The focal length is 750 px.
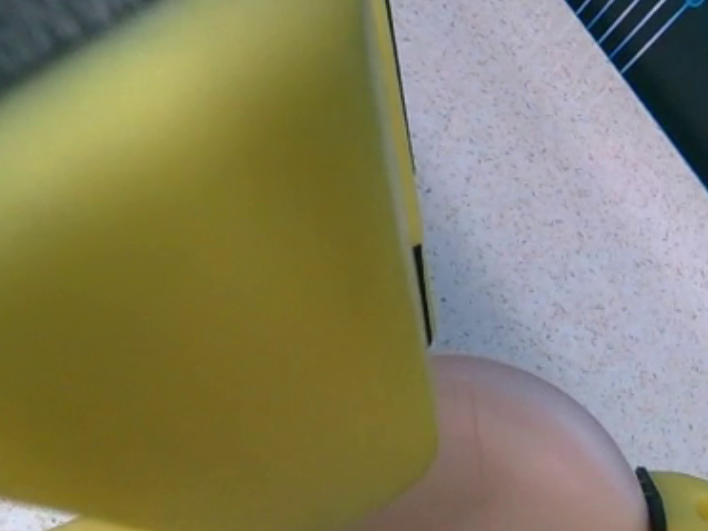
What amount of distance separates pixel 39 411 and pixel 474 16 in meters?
0.603

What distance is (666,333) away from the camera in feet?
1.669

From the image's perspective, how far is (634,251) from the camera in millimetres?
538

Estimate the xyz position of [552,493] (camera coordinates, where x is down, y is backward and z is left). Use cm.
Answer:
(2.2, -7.0, -1.9)

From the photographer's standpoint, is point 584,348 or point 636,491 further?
point 584,348

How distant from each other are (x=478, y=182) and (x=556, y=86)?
150 mm

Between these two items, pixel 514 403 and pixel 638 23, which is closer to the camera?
pixel 514 403

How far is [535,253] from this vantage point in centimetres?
49.9

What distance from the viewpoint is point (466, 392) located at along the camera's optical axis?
0.242 feet

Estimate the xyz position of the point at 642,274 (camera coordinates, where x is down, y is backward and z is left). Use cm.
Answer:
(0.6, -52.8, -21.0)

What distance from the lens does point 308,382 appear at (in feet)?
0.204

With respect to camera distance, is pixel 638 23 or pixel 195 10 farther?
pixel 638 23

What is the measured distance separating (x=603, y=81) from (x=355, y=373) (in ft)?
2.082

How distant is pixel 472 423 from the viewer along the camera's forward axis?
0.235 ft

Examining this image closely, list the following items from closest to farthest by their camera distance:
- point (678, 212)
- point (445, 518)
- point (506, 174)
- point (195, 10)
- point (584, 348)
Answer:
1. point (195, 10)
2. point (445, 518)
3. point (584, 348)
4. point (506, 174)
5. point (678, 212)

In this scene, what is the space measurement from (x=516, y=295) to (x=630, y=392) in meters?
0.097

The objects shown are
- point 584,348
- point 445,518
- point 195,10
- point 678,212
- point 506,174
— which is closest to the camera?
point 195,10

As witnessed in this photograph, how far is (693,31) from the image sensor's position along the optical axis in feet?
1.993

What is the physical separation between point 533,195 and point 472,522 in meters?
0.477

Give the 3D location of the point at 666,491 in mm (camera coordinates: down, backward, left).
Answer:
(25, -82, -35)

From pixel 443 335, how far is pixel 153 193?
0.397 metres

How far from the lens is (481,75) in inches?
22.45

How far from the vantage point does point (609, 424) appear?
45.0 cm
